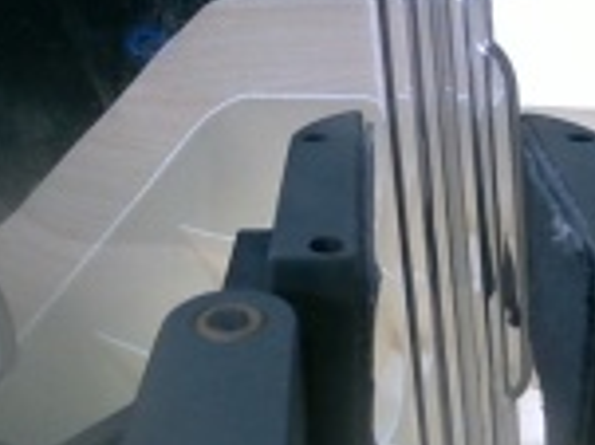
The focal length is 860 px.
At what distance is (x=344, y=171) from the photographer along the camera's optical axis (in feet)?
0.301

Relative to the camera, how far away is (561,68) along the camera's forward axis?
1.434ft

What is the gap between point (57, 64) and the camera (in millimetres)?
200

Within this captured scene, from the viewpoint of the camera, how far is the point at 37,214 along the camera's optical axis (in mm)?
228

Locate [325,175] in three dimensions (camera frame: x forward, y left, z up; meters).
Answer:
(0.091, -0.003, 0.005)

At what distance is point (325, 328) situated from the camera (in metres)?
0.077

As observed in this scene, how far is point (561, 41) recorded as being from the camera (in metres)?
0.452

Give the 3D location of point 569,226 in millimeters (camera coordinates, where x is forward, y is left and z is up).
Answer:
(81, -26, 0)

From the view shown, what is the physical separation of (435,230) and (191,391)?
0.043 m

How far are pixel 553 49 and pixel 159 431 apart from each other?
432 millimetres

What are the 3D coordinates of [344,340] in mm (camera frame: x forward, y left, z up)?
(77, -4, -10)

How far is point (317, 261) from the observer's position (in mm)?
76

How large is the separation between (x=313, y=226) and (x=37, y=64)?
0.144 m

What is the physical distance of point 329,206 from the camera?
0.278 ft

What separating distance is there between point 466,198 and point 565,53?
1.243 feet

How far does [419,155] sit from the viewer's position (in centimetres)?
9.5
